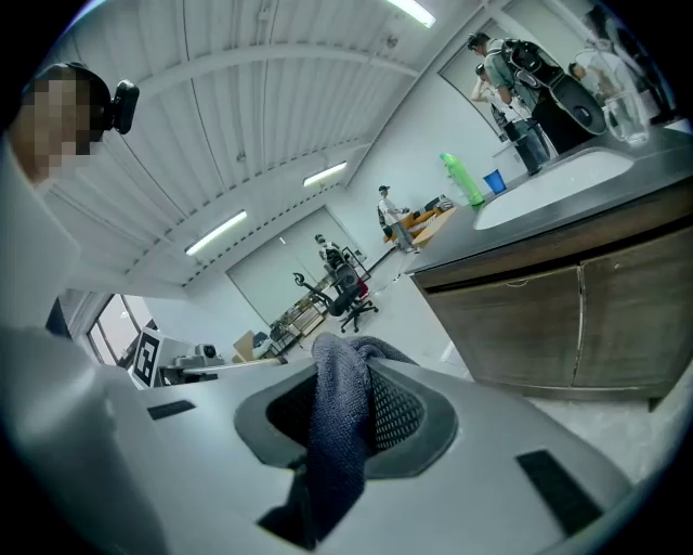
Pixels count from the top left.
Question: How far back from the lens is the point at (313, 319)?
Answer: 400.2 cm

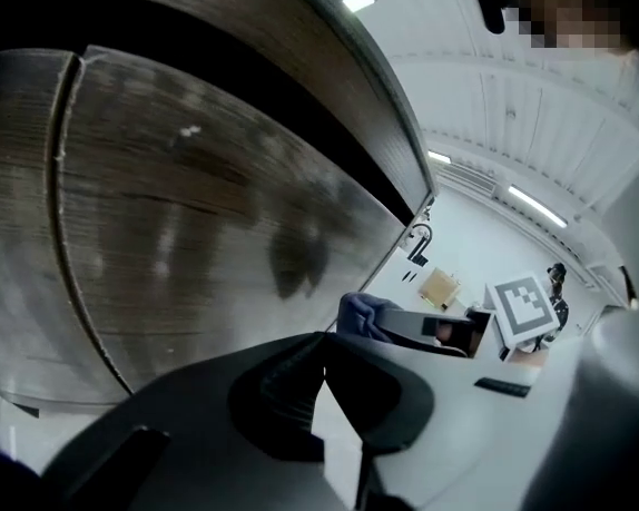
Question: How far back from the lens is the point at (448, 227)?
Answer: 346.6 cm

